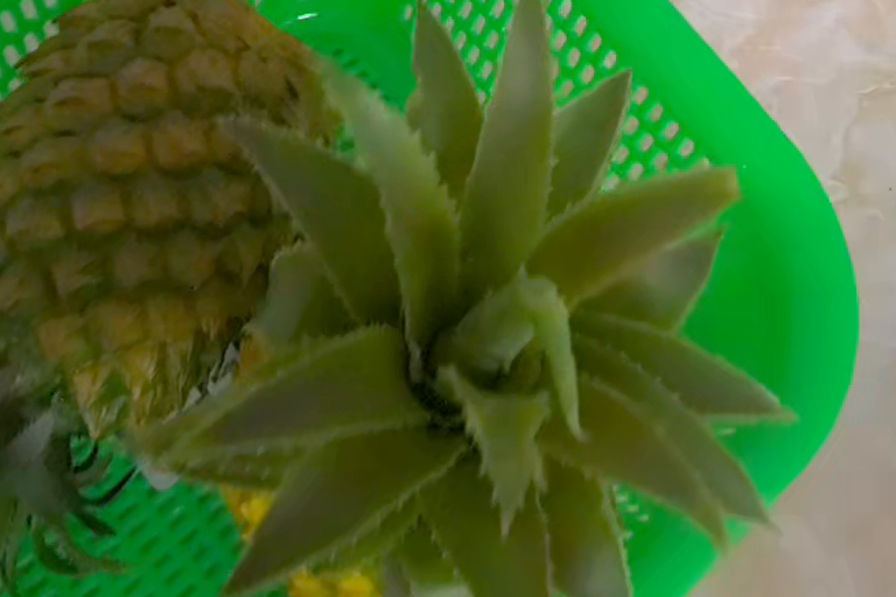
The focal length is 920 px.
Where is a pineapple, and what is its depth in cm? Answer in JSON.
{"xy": [485, 380], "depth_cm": 13.2}
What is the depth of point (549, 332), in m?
0.114
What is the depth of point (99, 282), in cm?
23.7
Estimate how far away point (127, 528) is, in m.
0.309
